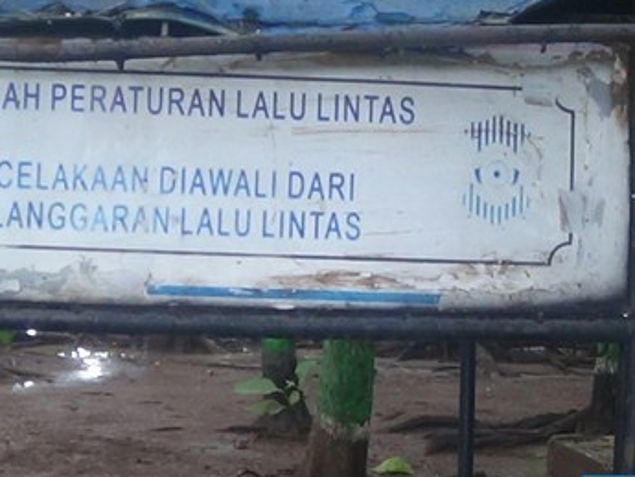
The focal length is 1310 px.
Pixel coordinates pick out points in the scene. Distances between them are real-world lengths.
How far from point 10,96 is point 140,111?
29 centimetres

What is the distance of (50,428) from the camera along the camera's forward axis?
1094 centimetres

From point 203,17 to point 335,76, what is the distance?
0.32 meters

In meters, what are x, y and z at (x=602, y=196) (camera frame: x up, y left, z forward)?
(0.09, -0.63, 2.92)

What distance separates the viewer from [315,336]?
9.25ft

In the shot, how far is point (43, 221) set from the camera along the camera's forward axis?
9.34 ft

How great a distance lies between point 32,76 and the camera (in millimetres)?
2842

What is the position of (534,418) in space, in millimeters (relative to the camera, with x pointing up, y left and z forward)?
(-1546, -1863, 11327)

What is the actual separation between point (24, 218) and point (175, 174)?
13.4 inches

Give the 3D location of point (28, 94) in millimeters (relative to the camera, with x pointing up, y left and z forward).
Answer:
(313, 630, 2849)

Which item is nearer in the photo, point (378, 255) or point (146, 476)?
point (378, 255)

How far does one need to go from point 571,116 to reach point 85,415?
932cm

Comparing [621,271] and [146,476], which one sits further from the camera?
[146,476]

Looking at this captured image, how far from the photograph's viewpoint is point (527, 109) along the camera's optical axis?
9.52ft

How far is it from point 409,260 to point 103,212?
0.67 metres

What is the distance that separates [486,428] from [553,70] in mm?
8535

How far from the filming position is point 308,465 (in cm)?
800

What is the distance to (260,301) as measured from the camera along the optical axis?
2.84 metres

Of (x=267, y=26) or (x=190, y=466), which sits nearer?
(x=267, y=26)

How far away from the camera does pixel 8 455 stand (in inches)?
387

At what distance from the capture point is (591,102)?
2911 millimetres
